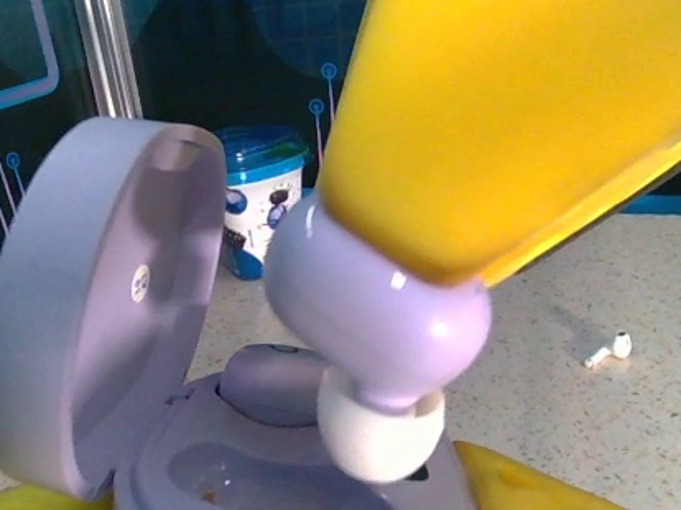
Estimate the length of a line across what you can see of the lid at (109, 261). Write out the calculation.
True span ≈ 3.6 cm
Edge pixels: (45, 486), (149, 122)
Apparent span = √((149 − 45)² + (486 − 122)²) = 379 px
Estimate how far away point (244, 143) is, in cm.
51.7
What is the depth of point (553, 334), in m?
0.419
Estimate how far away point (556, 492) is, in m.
0.073
